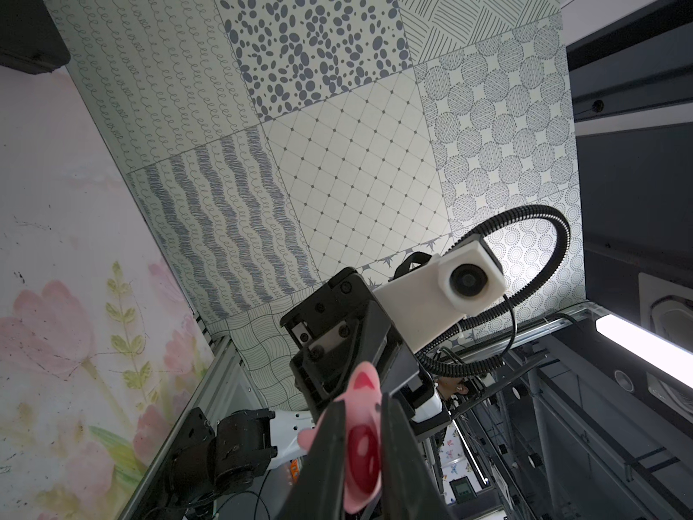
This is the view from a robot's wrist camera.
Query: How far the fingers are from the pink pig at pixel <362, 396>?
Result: 0.6cm.
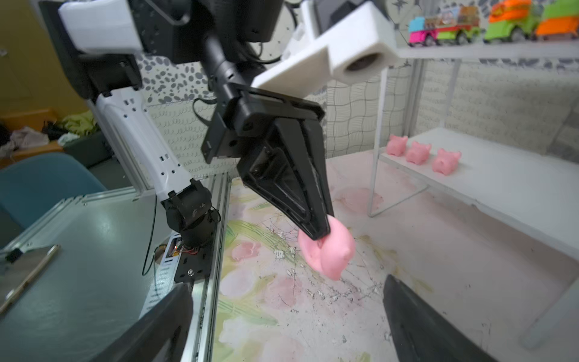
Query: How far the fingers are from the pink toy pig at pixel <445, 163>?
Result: 34.6cm.
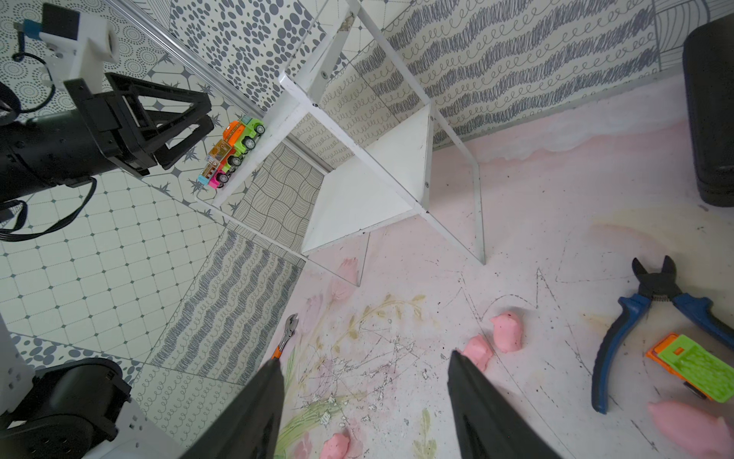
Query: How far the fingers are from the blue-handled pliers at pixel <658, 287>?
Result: 31.5cm.
